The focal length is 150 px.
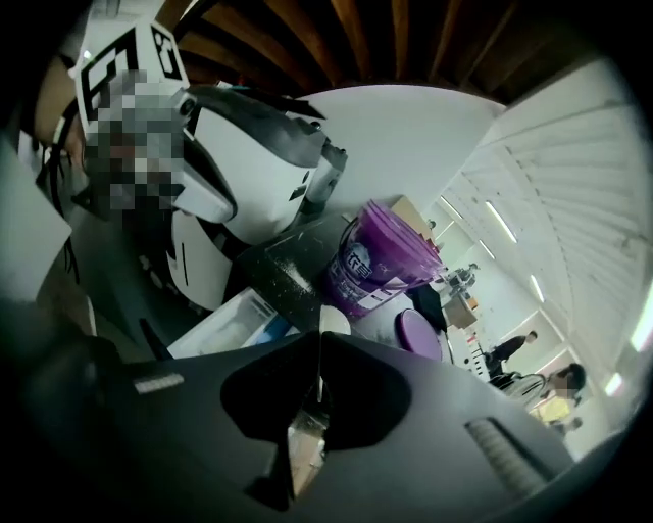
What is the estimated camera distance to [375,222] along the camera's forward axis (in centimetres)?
20.0

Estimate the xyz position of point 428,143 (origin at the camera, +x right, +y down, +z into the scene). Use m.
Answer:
(0.890, -0.967, 0.999)

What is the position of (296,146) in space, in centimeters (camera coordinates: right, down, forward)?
(-7.5, -29.8, 36.5)

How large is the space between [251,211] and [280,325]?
1.067 ft

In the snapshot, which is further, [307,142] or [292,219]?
[292,219]

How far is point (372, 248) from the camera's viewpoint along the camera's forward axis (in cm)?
20.7

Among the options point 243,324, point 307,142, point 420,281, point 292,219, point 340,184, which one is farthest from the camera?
point 340,184

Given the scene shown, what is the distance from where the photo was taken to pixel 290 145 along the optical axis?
13.65 inches

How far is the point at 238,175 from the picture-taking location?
33.2 cm

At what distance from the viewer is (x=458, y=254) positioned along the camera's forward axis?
429.8 cm

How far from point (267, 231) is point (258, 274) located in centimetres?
32.8

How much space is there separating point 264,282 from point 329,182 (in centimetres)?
103.2

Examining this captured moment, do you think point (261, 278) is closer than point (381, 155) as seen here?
Yes

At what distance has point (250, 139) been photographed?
11.25 inches

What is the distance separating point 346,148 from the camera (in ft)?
4.123

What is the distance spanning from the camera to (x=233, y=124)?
10.12 inches

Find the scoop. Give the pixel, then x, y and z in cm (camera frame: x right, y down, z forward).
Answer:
(334, 319), at (0.9, 5.5, 12.9)

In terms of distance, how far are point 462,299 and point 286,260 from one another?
4.486 m
